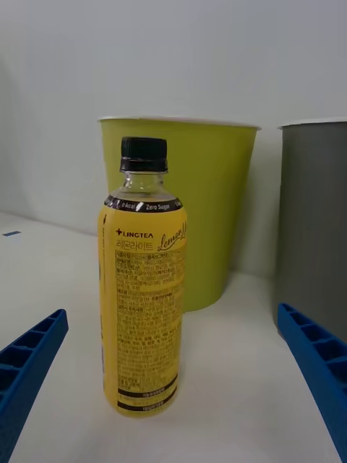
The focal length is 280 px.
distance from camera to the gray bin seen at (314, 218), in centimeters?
Approximately 24.8 centimeters.

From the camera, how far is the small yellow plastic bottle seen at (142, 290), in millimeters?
Approximately 181 millimeters.

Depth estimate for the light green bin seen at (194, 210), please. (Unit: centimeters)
Approximately 31.3 centimeters.

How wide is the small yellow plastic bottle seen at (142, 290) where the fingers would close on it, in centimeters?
Approximately 5.8 centimeters.

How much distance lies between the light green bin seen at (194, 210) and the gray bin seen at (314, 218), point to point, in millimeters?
Approximately 120 millimeters.

